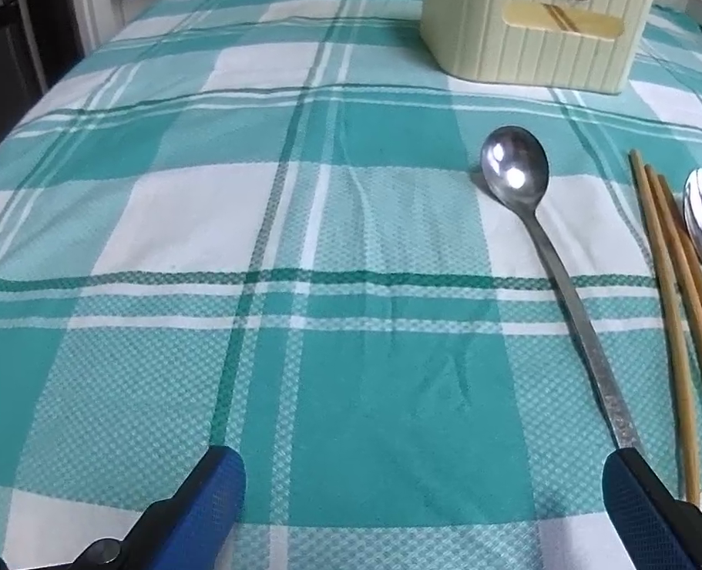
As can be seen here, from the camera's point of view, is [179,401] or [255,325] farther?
[255,325]

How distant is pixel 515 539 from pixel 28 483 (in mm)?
161

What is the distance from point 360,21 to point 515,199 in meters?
0.292

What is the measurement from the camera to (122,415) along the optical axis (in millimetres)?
146

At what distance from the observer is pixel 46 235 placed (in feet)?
0.694

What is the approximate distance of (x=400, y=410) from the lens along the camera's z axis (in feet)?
0.478

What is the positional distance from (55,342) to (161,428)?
68mm

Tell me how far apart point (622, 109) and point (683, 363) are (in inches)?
9.36

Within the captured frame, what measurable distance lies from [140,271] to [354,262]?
92mm

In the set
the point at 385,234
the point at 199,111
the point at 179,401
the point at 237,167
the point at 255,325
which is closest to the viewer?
the point at 179,401

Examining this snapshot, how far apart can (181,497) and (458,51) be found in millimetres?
314

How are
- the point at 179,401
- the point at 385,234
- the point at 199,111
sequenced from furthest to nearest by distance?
the point at 199,111 → the point at 385,234 → the point at 179,401

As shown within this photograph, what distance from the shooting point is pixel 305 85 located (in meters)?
0.302

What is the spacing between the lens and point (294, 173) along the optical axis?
9.14 inches

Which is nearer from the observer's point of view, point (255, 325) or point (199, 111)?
point (255, 325)

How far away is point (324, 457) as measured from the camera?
5.35 inches

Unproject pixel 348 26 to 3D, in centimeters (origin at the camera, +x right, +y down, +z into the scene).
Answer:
(-0.9, -23.7, 39.2)

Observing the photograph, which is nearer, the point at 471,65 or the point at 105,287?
the point at 105,287

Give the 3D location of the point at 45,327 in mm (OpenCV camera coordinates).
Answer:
(-132, 15, 172)

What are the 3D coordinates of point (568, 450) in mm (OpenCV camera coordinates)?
(68, 52, 132)

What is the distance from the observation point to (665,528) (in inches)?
2.65

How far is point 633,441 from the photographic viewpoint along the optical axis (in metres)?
0.131

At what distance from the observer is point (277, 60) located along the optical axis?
336 millimetres
